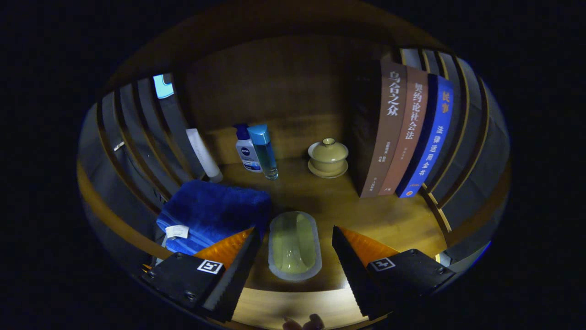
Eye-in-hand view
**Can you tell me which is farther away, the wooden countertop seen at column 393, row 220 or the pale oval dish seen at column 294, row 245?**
wooden countertop

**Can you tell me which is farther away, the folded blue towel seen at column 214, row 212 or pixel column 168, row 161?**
pixel column 168, row 161

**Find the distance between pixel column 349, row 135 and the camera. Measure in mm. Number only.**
315

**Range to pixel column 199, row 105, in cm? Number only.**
27.4

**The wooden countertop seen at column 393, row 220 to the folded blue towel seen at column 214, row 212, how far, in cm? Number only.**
29.4

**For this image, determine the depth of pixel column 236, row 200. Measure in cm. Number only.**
21.6

